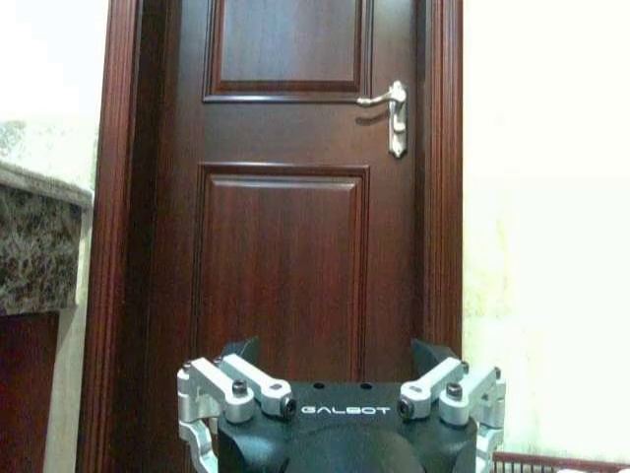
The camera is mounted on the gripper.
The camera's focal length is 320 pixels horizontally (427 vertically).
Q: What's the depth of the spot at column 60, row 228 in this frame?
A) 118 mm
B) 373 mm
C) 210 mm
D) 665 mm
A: D) 665 mm
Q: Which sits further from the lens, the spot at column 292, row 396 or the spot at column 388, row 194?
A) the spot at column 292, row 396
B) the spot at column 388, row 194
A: B) the spot at column 388, row 194
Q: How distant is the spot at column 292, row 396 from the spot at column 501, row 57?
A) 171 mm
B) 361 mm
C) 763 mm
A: C) 763 mm
